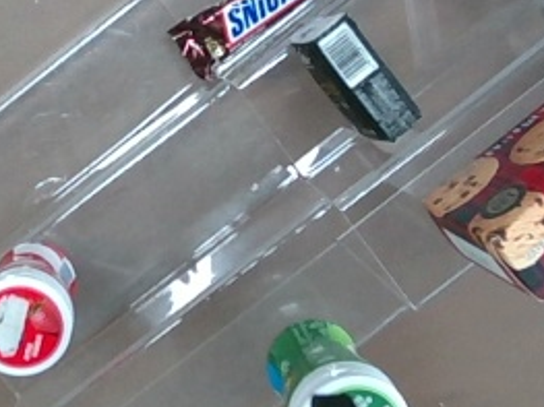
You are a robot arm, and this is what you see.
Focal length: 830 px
Operator: Tell me the distance from the viewpoint to point (503, 141). Round it.
Robot: 0.49 m
Operator: How much is the distance from point (530, 362) to point (441, 300)? Round it.
Robot: 0.08 m
Operator: From where the camera is, is point (530, 362) the more distant one compared to point (195, 38)?
Robot: yes
Operator: How far into the scene is point (462, 124), counting from the camera? Round it.
Robot: 0.58 m
Operator: Point (410, 116) is how far from the camera? Round it.
Robot: 0.44 m
Operator: camera to point (404, 178) distance pls
Round it.
Robot: 0.51 m
Operator: How far from the camera would you say point (441, 300) is? Round it.
Robot: 0.65 m
Operator: Let me check the distance from point (410, 116) to point (503, 141). Round it.
Robot: 0.07 m
